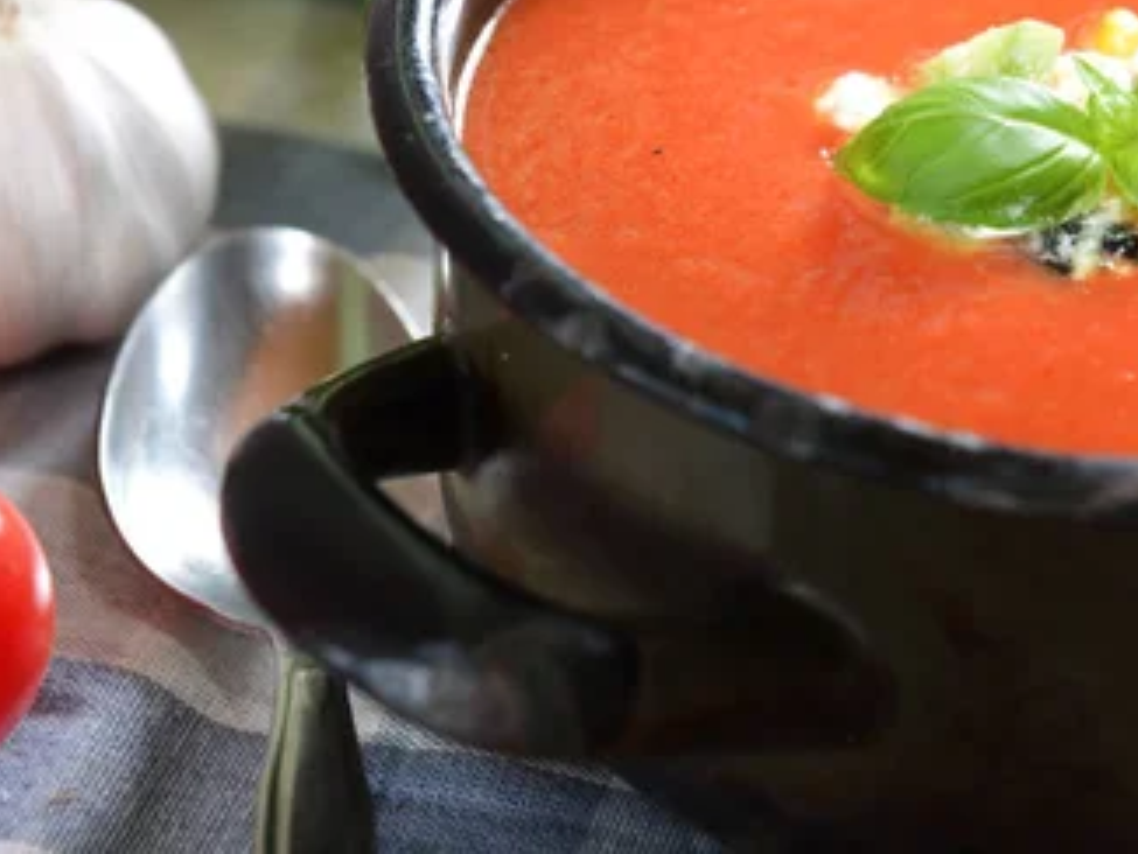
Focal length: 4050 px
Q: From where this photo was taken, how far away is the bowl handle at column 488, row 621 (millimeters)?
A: 339 mm, roughly.
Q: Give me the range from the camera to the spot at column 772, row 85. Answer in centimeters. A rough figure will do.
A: The depth is 40 cm.
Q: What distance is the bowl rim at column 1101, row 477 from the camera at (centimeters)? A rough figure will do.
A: 33 cm.
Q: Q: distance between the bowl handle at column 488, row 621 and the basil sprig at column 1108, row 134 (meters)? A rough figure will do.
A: About 0.08 m apart.
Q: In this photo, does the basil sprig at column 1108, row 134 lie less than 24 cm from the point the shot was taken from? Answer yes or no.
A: no
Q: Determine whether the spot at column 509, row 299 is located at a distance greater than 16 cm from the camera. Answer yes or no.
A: yes
